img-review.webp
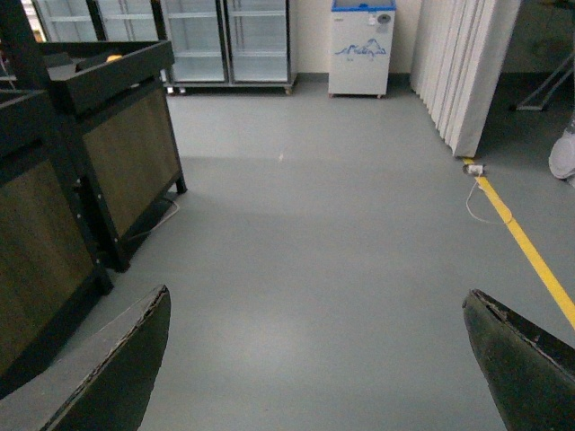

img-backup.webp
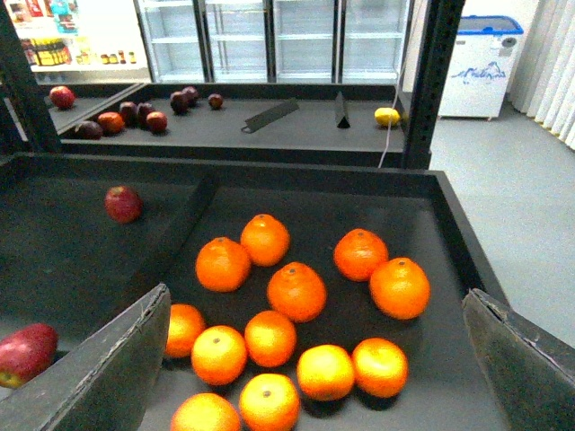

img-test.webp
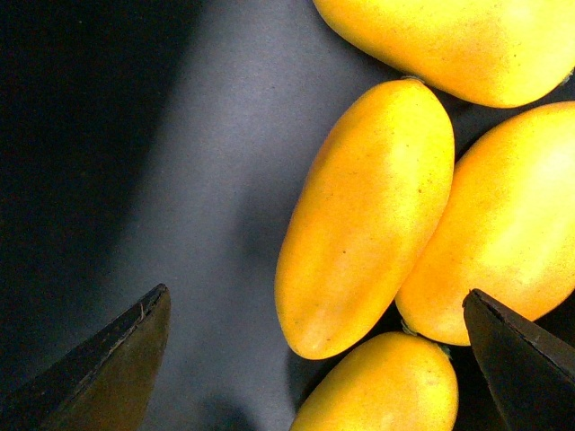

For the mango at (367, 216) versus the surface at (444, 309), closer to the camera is the mango at (367, 216).
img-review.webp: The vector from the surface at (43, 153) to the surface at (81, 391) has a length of 45.2 in.
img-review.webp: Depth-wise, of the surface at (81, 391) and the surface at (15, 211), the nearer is the surface at (81, 391).
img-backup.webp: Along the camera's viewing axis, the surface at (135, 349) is 3.1 in out.
